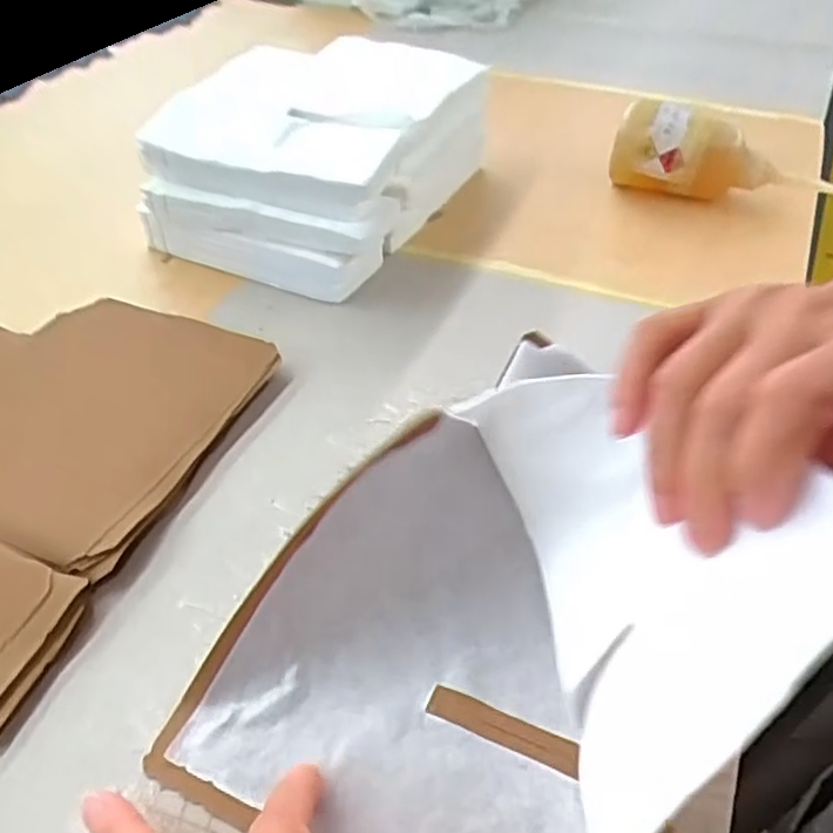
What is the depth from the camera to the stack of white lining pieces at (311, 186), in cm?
59.1
